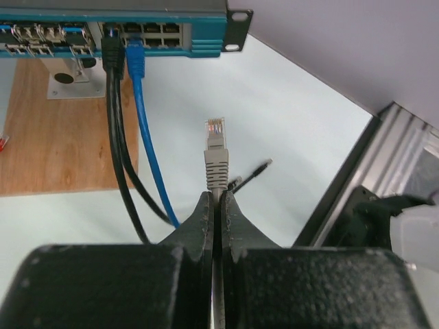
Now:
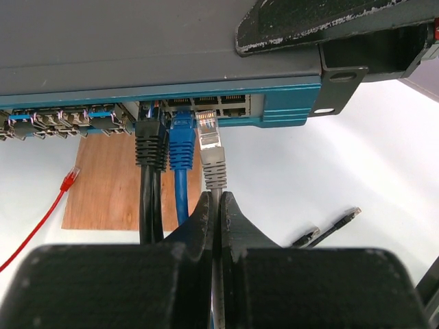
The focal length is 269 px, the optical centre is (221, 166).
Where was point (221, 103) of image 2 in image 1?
[162, 32]
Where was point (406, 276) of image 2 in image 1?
on the gripper
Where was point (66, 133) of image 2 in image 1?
[37, 51]
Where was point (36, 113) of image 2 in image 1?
[15, 25]
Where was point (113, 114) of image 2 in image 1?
[83, 31]
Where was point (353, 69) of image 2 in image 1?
[245, 11]
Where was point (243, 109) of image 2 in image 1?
[178, 39]
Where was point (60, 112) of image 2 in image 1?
[38, 26]
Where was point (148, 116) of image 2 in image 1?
[110, 35]
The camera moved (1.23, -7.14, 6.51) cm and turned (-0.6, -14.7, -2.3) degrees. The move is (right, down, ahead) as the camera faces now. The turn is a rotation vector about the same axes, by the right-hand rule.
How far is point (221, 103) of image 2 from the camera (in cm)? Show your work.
Match in image 1: (162, 32)
Lens distortion: small
Without the rotation = (162, 32) rotated by (0.6, 14.7, 2.3) degrees = (237, 30)
Shift in y = 30 - 103 = -73 px
Pixels from centre = 30 - 166 = -136 px
Depth = (focal length * move down - pixels from centre * move ahead) / shift = (269 * (-7.14) - (-136) * 6.51) / (-73) = (-1920.66 - (-885.36)) / (-73) = -1035.3 / (-73) = 14.2 cm
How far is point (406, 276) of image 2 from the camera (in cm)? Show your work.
Match in image 1: it moves with the camera, so can't triangulate
Depth ~ 3.4 cm
